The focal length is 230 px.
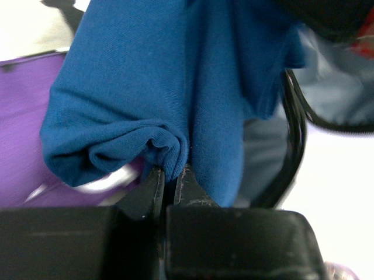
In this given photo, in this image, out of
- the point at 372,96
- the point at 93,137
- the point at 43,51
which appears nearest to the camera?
the point at 93,137

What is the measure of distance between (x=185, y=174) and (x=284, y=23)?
0.298ft

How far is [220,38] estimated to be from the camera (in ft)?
0.430

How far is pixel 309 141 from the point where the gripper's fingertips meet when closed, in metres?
0.220

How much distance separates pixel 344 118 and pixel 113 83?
0.307m

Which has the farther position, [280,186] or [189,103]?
[280,186]

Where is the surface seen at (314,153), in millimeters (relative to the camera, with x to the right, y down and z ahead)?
(170, 15, 294)

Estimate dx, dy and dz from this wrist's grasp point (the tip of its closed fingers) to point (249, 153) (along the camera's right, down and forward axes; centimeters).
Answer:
(9.3, -0.2, 15.2)

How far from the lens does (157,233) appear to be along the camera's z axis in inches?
3.15

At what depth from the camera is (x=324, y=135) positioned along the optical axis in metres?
0.302

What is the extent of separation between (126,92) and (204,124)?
0.152 ft

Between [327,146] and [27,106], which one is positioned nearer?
[27,106]

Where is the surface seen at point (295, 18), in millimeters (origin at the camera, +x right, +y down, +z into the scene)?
(47, -51, 93)

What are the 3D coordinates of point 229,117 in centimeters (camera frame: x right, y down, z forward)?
(2.7, -1.4, 13.5)

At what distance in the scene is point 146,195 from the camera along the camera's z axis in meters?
0.089

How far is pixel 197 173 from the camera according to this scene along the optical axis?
0.127m

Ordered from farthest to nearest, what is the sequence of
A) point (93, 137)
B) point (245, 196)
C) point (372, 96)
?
1. point (372, 96)
2. point (245, 196)
3. point (93, 137)

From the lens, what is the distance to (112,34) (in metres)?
0.114

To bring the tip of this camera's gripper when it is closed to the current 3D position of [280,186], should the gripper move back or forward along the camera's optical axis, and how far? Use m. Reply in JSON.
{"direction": "forward", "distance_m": 0.106}

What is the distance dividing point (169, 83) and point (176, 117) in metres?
0.019

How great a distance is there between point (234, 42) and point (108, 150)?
95 millimetres

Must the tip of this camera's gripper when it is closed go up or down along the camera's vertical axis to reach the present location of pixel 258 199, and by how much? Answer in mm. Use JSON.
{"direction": "down", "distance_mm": 45}

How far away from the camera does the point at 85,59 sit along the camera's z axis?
11.7cm

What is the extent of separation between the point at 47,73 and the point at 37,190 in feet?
0.225

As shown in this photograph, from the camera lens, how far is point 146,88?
12.3cm

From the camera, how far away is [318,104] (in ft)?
1.025
